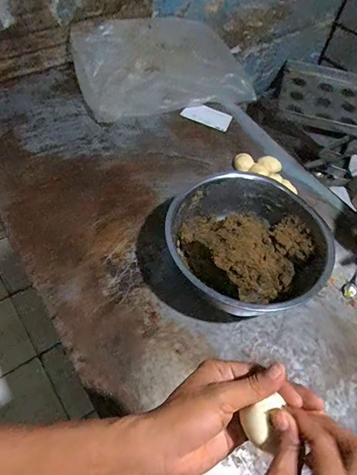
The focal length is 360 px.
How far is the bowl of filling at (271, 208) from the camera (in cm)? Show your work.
Edges: (165, 241), (334, 241)
True size ~ 38.4 cm
Size in pixels = 334 - 165 = 169 px
Depth = focal length * true size / size in pixels = 360 * 38.4 / 169 = 81.8 cm
